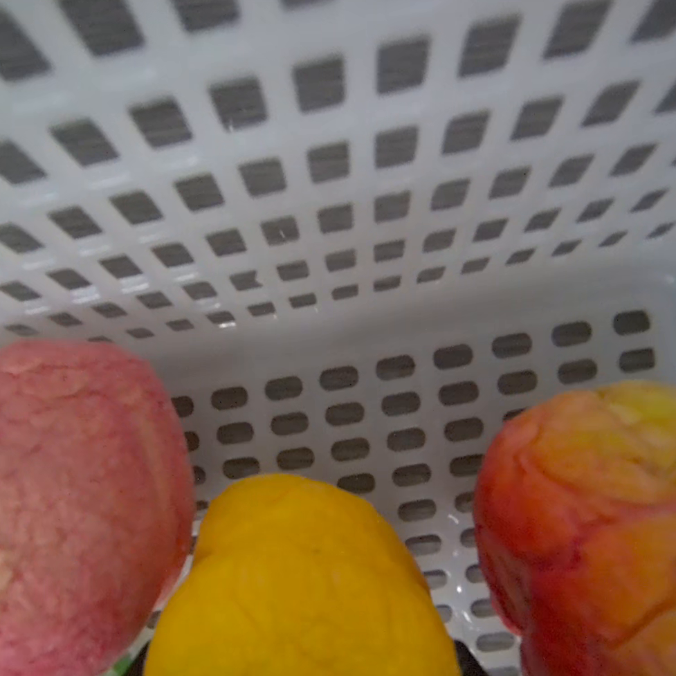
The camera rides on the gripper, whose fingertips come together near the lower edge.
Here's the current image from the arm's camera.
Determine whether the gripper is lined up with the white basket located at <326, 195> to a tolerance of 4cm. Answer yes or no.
No
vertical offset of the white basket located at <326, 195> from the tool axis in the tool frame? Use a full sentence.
The gripper's vertical error to the white basket located at <326, 195>, expressed in its own frame, is 82mm up.
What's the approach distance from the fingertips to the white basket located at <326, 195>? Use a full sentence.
Projected onto the approach axis, the distance from the fingertips to the white basket located at <326, 195> comes to 18mm.
